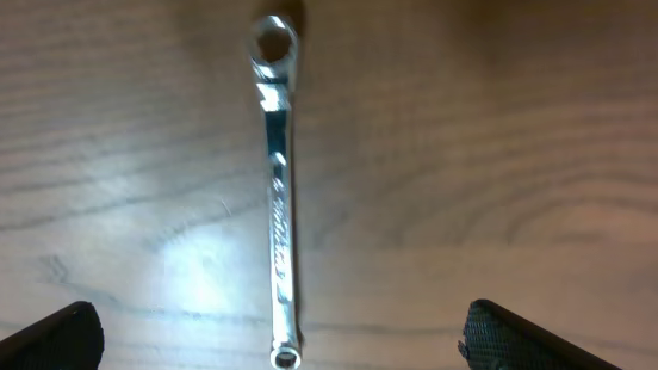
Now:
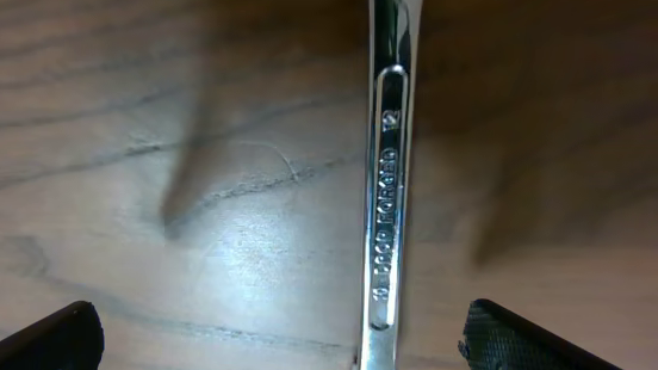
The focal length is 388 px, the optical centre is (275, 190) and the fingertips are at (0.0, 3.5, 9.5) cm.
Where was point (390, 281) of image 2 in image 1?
[285, 270]
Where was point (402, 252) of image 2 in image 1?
[292, 253]
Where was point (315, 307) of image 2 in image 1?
[247, 294]
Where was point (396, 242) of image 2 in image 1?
[287, 249]
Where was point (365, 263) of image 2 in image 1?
[271, 262]
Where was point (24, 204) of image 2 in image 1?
[52, 234]
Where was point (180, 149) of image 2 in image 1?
[158, 199]
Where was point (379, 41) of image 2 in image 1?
[271, 141]
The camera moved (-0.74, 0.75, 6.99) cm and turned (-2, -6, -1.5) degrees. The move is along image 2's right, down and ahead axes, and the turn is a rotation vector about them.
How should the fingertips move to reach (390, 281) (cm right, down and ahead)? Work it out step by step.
Match in image 1: (285, 270)
Lens distortion: small
Corrected for the turn = (285, 270) rotated by (2, 6, 1.5) degrees = (324, 257)
Disparity in x = 324 - 390 = -66 px
Pixels from centre = 324 - 275 = 49 px
Depth = (focal length * move right - pixels from centre * move ahead) / disparity = (388 * (-0.74) - 49 * 6.99) / (-66) = (-287.12 - 342.51) / (-66) = -629.63 / (-66) = 9.5 cm
Right of the camera = (x - centre x) * depth / focal length = (390 - 275) * 9.5 / 388 = 2.8 cm
Down from the camera = (y - centre y) * depth / focal length = (281 - 190) * 9.5 / 388 = 2.2 cm
Offset = (right, down, depth) - fingertips = (2.8, 2.2, 9.5) - (0.0, 3.5, 9.5) = (2.8, -1.3, 0.0) cm
Would closing now pinch that exact spot? maybe
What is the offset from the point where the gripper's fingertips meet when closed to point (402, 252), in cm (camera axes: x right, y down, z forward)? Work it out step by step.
Match in image 1: (292, 253)
Lens distortion: small
Corrected for the turn = (292, 253) rotated by (2, 6, 1.5) degrees = (331, 241)
Disparity in x = 331 - 402 = -71 px
Pixels from centre = 331 - 275 = 56 px
Depth = (focal length * move right - pixels from centre * move ahead) / disparity = (388 * (-0.74) - 56 * 6.99) / (-71) = (-287.12 - 391.44) / (-71) = -678.56 / (-71) = 9.6 cm
Right of the camera = (x - centre x) * depth / focal length = (402 - 275) * 9.6 / 388 = 3.1 cm
Down from the camera = (y - centre y) * depth / focal length = (252 - 190) * 9.6 / 388 = 1.5 cm
Offset = (right, down, depth) - fingertips = (3.1, 1.5, 9.6) - (0.0, 3.5, 9.5) = (3.1, -2.0, 0.1) cm
Would closing now pinch that exact spot? maybe
